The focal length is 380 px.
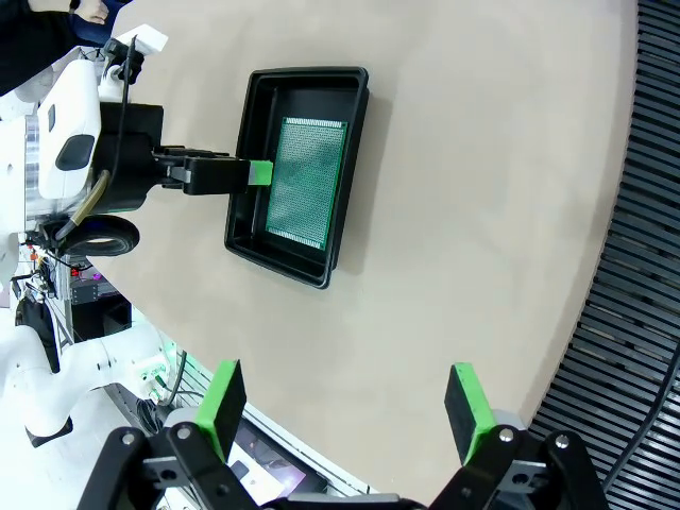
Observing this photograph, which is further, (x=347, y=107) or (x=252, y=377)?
(x=252, y=377)

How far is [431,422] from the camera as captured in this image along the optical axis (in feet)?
1.019

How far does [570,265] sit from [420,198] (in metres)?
0.128

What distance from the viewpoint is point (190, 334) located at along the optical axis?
51.5cm

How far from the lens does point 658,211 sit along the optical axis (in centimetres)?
17.6

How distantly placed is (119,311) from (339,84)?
272.3 cm

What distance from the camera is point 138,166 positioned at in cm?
25.1

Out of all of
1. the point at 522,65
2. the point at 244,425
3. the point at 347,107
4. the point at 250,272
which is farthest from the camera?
the point at 244,425

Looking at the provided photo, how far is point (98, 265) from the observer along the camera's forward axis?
0.724 metres

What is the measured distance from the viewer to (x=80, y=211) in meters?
0.211

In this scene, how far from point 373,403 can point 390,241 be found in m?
0.154

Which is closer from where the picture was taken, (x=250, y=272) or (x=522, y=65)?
(x=522, y=65)

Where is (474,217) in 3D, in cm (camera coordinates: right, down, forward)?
(10.1, -3.6, 27.2)

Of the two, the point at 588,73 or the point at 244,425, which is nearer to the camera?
the point at 588,73

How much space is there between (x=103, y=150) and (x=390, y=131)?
225 mm

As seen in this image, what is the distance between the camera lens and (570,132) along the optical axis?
0.726ft

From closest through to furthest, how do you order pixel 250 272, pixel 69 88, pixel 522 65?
pixel 69 88 → pixel 522 65 → pixel 250 272

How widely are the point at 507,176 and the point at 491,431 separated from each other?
0.212 m

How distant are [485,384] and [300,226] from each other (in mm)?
222

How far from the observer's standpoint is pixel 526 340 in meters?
0.258

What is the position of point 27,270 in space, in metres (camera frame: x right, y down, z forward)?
(-1.967, 0.033, 1.812)

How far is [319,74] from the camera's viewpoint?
0.302m

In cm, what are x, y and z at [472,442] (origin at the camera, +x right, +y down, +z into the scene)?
(3.7, 5.0, 9.5)
